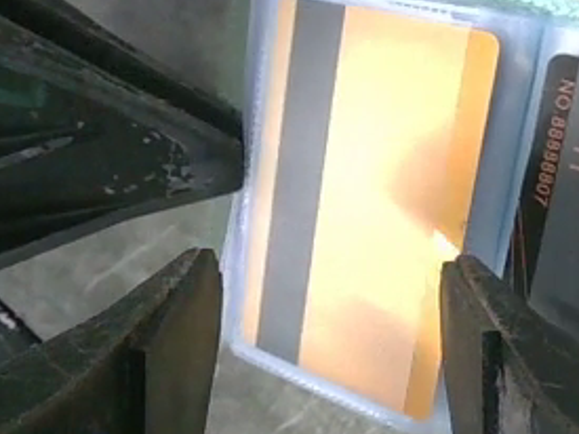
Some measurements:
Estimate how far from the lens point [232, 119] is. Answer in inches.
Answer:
7.7 in
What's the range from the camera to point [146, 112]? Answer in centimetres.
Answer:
17.8 cm
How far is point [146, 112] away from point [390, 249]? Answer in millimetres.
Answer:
60 mm
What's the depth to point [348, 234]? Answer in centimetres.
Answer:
18.5 cm
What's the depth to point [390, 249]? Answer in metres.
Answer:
0.180 m
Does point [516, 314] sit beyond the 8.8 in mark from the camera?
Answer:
no
